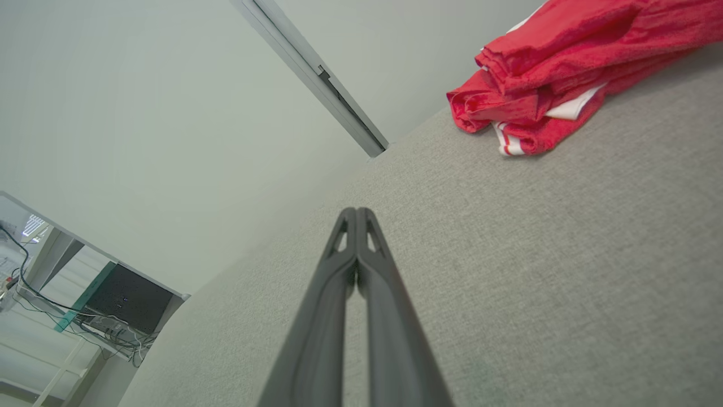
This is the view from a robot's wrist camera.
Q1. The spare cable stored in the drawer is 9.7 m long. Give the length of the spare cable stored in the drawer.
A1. 9.7 m

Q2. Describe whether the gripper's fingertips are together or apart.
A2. The gripper's fingertips are together.

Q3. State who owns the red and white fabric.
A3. Can't tell from the photo.

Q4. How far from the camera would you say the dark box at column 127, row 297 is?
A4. 180.1 centimeters

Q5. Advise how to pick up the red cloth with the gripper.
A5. Pinch a raised fold and lift gently.

